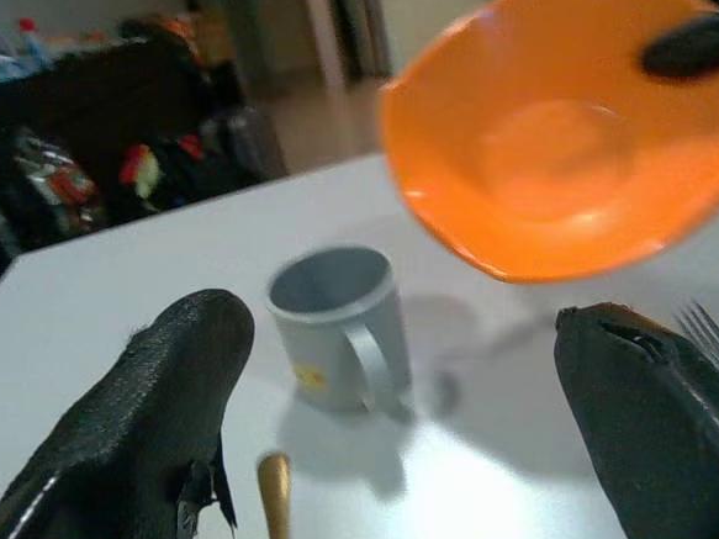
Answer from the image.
The grey mug near (x=329, y=323) and the spot at (x=698, y=32): distance?
Answer: 22.8 cm.
For my depth test, please say which of the spot at (x=432, y=141) and the grey mug near (x=329, y=323) is the farther object.
Answer: The spot at (x=432, y=141).
What distance separates the spot at (x=698, y=32) from the camera?
Answer: 24.0 cm.
